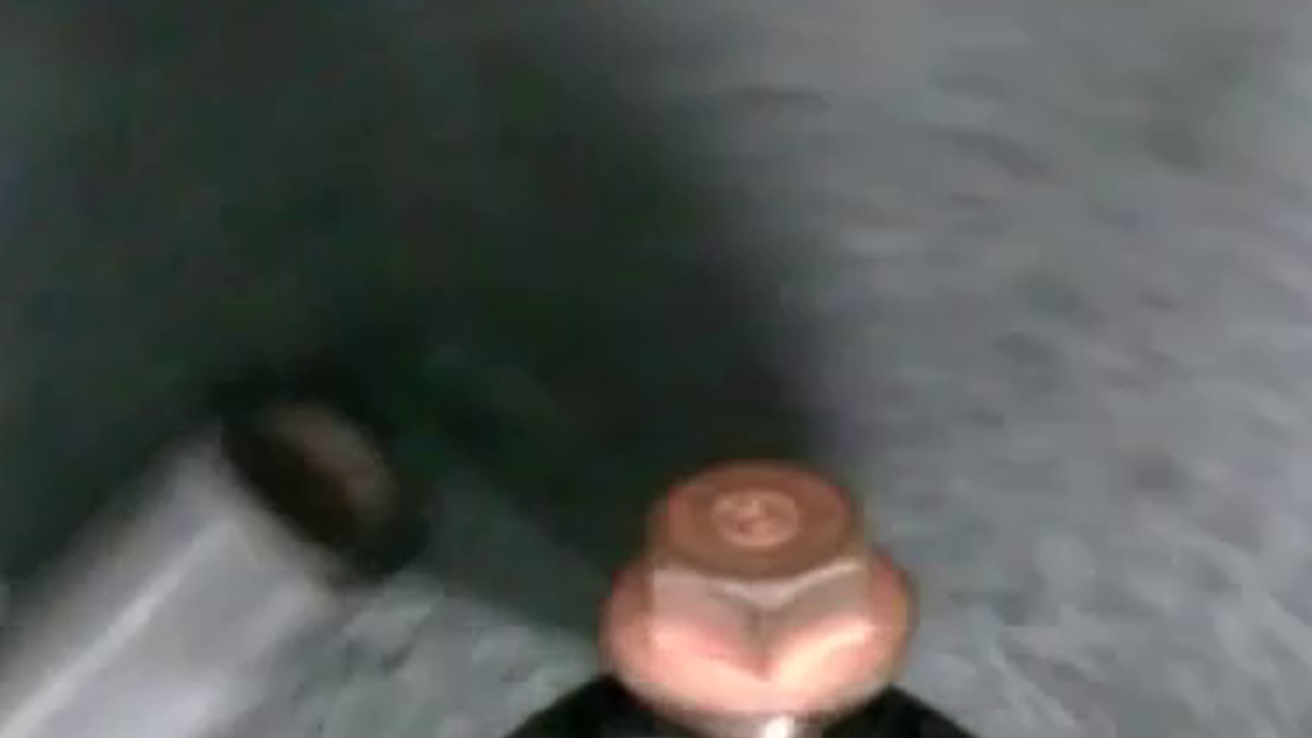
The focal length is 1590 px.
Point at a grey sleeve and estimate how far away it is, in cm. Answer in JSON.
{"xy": [131, 627], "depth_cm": 11.6}
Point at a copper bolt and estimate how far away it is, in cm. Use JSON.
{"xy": [753, 596], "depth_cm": 10.6}
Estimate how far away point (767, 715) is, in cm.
10.9
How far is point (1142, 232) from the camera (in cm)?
10.3
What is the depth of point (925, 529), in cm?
11.6
